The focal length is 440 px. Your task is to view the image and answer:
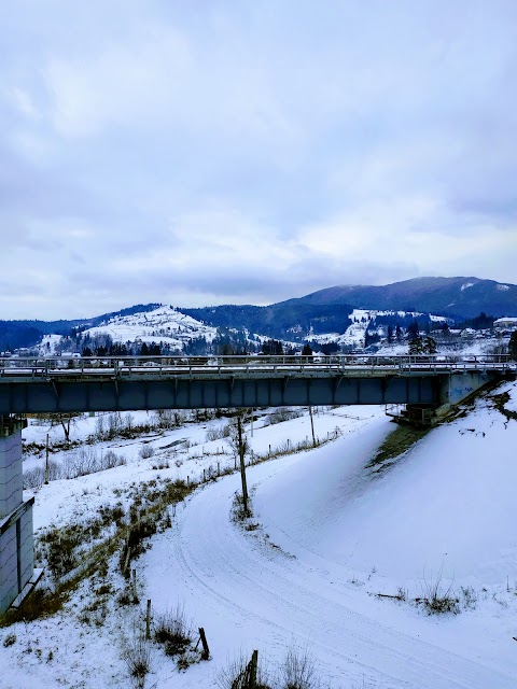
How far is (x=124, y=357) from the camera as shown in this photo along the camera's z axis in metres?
22.7

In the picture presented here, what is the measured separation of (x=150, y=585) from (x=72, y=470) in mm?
40461

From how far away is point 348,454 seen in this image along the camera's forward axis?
31.6 meters

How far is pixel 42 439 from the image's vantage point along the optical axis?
6919 centimetres

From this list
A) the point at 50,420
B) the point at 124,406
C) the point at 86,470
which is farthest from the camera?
the point at 50,420

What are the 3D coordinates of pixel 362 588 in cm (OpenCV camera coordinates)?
(422, 990, 1792)

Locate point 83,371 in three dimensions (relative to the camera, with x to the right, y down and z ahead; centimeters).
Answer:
(-925, 145, 2333)

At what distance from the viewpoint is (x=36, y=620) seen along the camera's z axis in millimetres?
17812

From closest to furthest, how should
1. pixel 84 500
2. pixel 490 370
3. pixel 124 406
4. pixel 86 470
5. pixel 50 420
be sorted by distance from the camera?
pixel 124 406 < pixel 490 370 < pixel 84 500 < pixel 86 470 < pixel 50 420

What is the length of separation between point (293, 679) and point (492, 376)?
2325 centimetres

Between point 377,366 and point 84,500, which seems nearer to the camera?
point 377,366

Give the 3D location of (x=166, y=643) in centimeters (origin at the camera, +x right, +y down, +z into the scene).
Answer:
(-316, 1025, 1514)

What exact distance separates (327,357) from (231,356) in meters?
5.47

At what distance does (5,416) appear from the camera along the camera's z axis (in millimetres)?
23109

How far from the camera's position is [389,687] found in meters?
12.3

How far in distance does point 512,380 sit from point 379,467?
10.4 m

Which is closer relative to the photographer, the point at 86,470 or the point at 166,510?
the point at 166,510

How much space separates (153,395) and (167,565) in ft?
28.6

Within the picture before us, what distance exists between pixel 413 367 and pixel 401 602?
14363mm

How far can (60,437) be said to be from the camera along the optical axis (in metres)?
71.6

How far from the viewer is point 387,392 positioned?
27.4m

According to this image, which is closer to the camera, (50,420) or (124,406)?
(124,406)

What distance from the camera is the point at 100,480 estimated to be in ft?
150
